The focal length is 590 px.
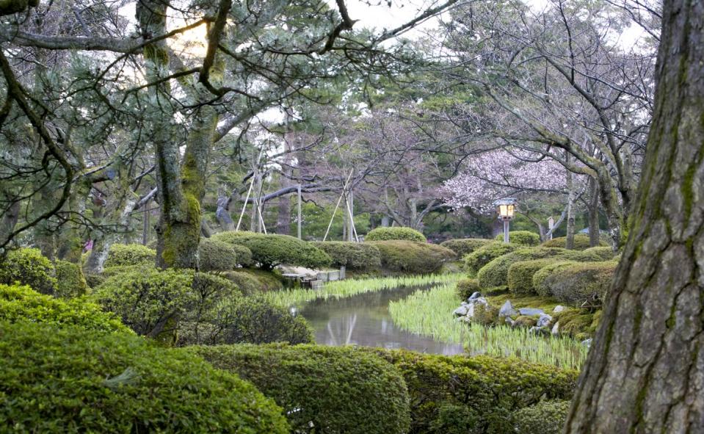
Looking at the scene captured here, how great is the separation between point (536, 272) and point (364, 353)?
21.2 ft

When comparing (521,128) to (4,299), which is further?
(521,128)

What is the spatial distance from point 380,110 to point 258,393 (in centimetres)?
1610

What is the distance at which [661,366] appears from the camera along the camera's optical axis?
125cm

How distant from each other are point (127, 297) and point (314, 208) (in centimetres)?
1783

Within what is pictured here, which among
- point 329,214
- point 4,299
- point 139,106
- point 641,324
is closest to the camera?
point 641,324

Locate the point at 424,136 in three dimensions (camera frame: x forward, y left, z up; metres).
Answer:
(17.06, -2.12, 2.35)

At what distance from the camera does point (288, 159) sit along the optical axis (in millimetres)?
19328

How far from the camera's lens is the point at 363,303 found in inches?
440

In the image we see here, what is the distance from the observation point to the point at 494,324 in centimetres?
818

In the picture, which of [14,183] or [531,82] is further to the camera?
[531,82]

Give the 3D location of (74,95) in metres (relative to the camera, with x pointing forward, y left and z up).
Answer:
(2.85, 1.35, 0.59)

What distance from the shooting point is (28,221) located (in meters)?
3.08

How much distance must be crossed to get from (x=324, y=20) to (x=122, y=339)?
2.08m

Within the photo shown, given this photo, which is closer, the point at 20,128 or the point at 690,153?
the point at 690,153

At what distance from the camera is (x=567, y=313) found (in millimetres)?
7605

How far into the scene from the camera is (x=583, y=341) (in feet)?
21.8

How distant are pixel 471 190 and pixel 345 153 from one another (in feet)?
15.5

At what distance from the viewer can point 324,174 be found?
64.0ft

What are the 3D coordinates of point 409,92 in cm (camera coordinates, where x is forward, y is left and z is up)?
(1894, -185, 403)

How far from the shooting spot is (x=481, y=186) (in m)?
17.7

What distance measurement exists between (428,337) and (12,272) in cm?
491

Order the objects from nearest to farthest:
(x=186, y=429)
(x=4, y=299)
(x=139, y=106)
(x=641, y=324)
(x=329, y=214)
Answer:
(x=641, y=324) → (x=186, y=429) → (x=139, y=106) → (x=4, y=299) → (x=329, y=214)
